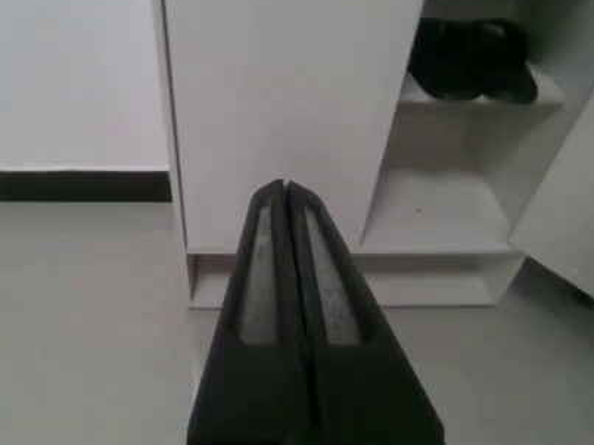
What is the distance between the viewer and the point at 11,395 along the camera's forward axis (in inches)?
24.78

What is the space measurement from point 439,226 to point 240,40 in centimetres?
43.9

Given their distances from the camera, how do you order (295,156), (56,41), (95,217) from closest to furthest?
1. (295,156)
2. (56,41)
3. (95,217)

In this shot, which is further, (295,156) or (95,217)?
(95,217)

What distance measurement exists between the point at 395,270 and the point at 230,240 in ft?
1.089

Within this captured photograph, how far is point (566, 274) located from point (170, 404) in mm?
563

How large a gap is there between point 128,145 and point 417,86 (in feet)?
1.620

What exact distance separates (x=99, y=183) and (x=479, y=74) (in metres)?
0.649

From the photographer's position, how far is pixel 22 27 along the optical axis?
674mm

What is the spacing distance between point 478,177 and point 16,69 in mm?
772

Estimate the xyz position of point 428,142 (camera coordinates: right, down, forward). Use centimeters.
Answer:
(23.1, -14.4, 89.3)

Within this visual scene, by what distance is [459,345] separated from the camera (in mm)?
777

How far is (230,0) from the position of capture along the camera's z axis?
1.415 feet

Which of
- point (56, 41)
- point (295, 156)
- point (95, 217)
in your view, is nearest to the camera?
point (295, 156)

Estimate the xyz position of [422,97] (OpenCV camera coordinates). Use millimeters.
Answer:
(151, -153, 609)

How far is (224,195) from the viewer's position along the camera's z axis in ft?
1.908

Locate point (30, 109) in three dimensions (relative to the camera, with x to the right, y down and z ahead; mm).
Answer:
(-447, -189, 761)

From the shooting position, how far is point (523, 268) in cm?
89.2

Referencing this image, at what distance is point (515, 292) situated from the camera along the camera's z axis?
2.821 feet

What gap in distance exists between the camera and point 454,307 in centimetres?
82.9

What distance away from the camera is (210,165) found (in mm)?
549

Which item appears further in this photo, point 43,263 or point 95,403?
point 43,263
